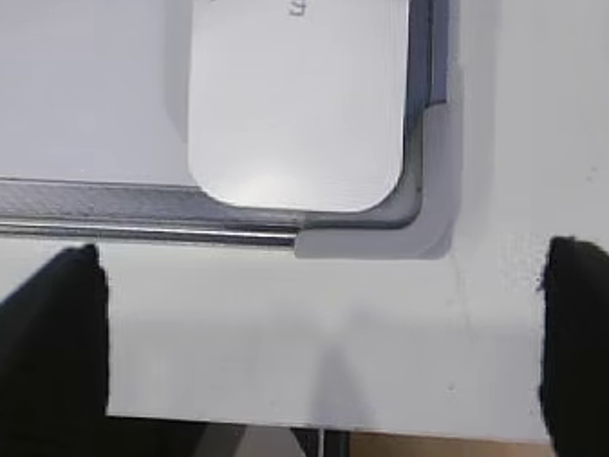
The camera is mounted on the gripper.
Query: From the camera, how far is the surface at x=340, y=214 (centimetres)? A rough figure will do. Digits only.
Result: 27
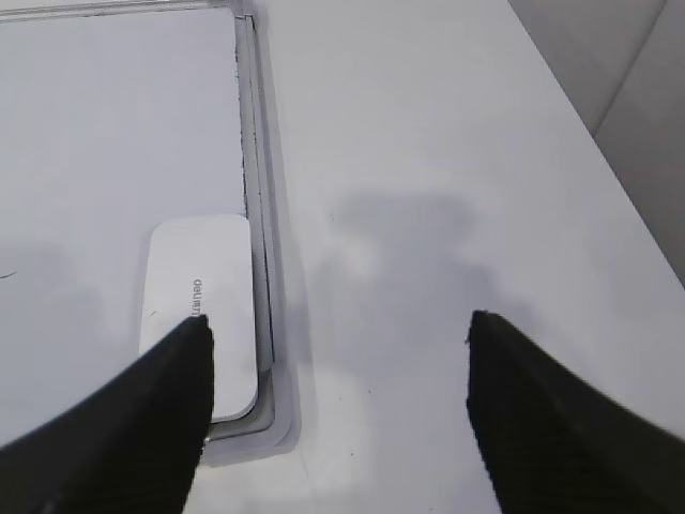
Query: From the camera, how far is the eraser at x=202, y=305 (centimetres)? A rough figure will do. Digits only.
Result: 30
